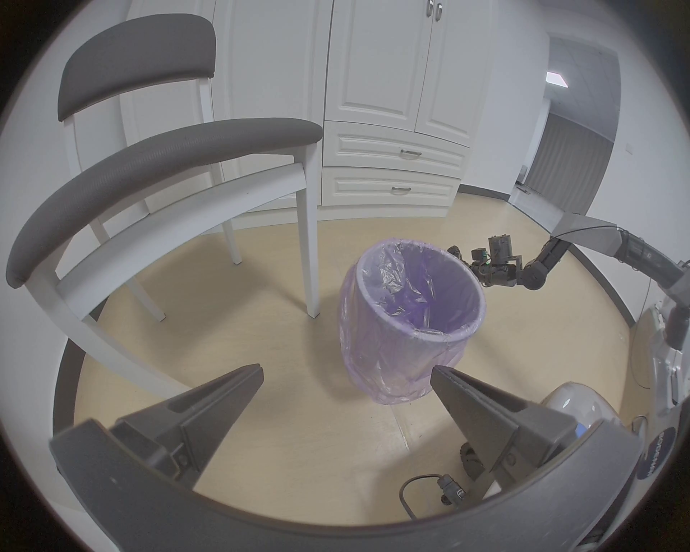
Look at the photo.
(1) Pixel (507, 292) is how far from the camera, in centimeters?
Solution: 63 cm
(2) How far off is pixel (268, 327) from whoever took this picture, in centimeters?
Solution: 47 cm
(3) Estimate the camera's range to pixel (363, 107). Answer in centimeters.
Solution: 55 cm
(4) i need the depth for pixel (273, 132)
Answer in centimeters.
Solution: 15 cm
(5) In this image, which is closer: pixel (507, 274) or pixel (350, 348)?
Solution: Pixel (350, 348)
